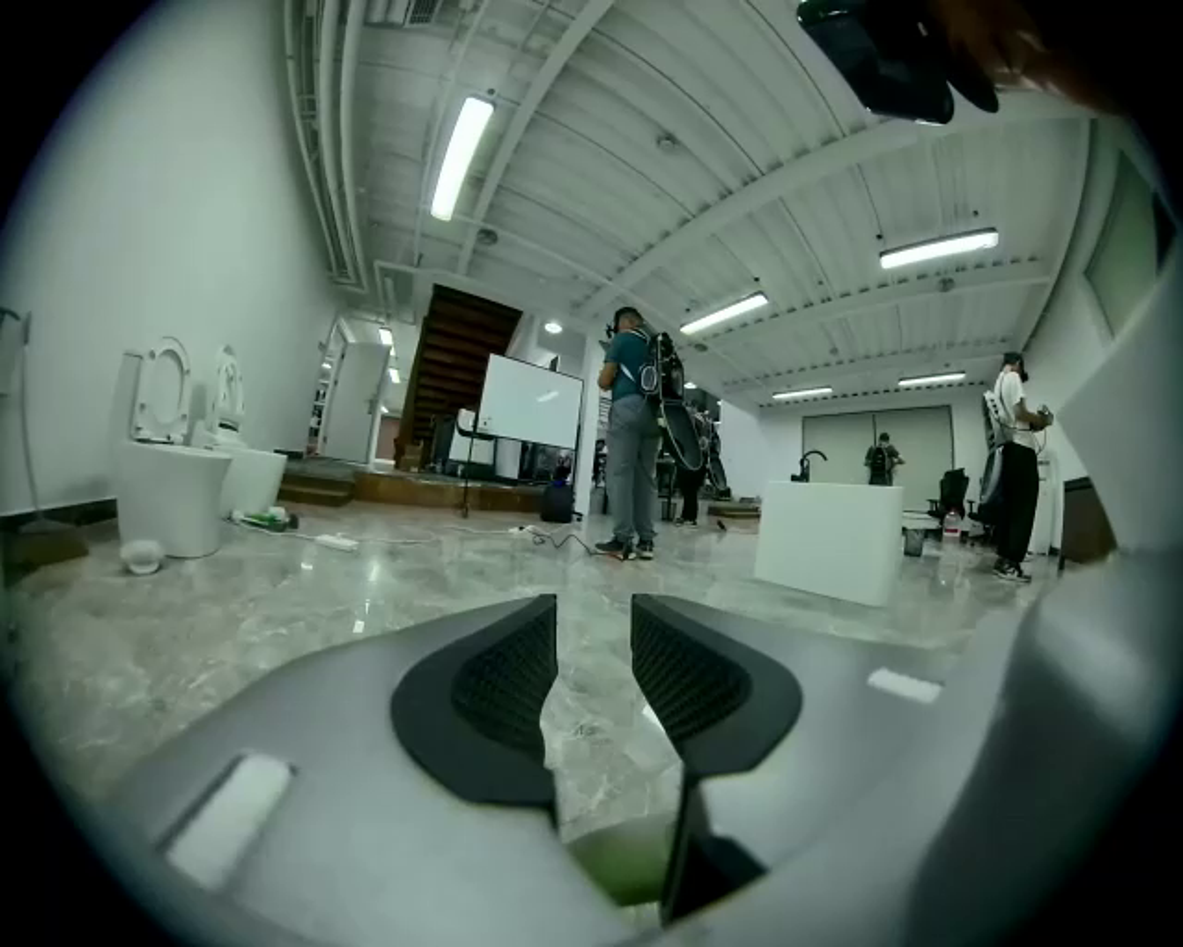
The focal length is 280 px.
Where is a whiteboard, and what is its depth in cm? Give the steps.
Position in the image: (527, 402)
Opposite edges: (483, 393), (580, 411)
Size in the image = √((580 - 483)² + (411 - 393)²) = 99 px
True size ≈ 110.6 cm
Depth = focal length × true size / size in the image = 280 × 110.6 / 99 = 312.8 cm
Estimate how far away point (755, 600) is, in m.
1.079
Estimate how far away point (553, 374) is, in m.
3.071
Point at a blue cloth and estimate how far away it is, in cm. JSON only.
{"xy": [625, 350], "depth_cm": 165.7}
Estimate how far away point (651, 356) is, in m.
1.602
